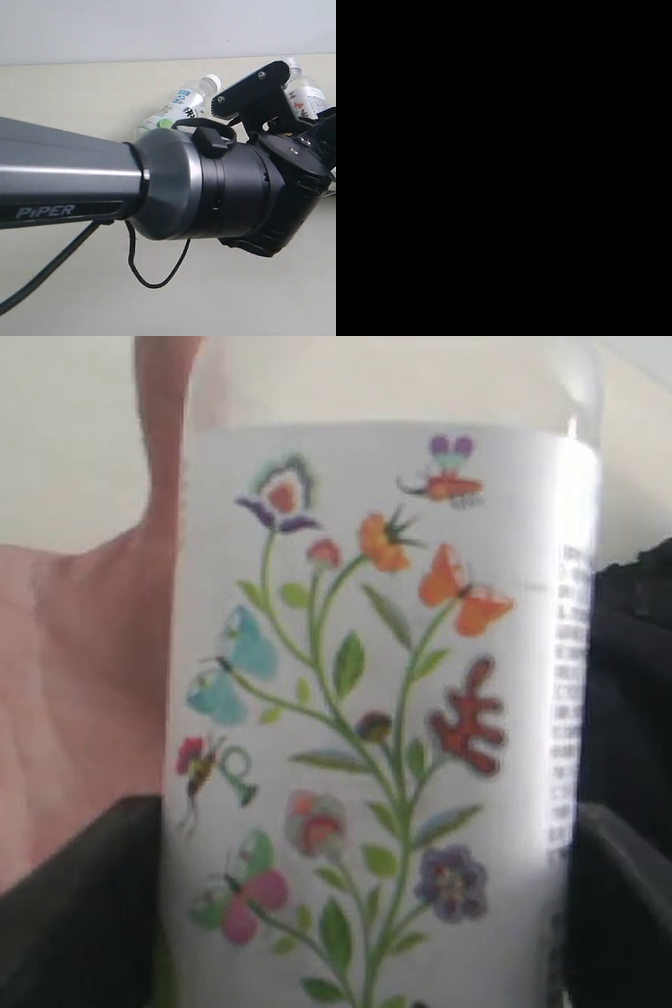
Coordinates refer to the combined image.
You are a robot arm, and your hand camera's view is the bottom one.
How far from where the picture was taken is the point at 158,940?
0.109 meters

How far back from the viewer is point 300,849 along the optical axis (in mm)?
89

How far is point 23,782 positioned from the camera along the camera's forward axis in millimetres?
198

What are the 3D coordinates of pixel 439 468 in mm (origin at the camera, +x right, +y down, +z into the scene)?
(11, -22, 88)

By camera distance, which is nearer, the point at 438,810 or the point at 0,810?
the point at 438,810

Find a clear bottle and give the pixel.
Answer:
[383,695]

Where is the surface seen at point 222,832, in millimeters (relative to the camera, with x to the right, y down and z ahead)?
(-13, 18, 93)

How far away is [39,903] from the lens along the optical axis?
0.087 metres

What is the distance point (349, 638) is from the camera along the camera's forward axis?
8.8 cm

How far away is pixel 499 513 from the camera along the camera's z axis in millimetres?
89

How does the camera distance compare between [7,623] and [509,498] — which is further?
[7,623]

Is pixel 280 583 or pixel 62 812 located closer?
pixel 280 583

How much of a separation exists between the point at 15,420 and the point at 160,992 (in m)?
0.238

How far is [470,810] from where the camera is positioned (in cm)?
8.9

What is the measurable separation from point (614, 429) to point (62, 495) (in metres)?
0.440

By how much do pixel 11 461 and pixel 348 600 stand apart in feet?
0.750

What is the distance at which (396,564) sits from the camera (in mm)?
88

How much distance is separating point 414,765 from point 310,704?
1.3 centimetres
